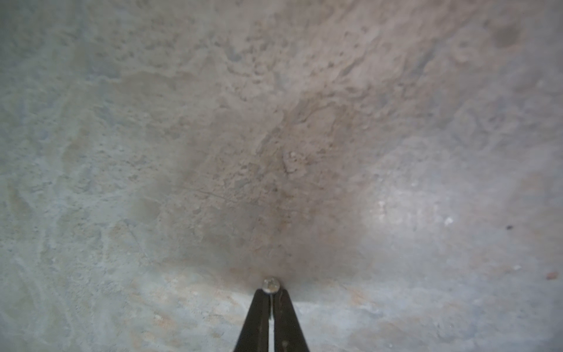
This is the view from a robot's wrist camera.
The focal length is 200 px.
Would the spot at (256,145) be more than 100 mm from the camera in this shot?

No.

Need depth of the spot at (161,177) from the camera. Report lengths in millimetres.

Looks like 81 mm.

How far is the small silver screw at (271,285) from me, looking through this camera, in millimetres?

Roughly 92 mm.

camera to the spot at (308,28) distance pls
Report lengths in millimetres.

Maybe 54 mm.

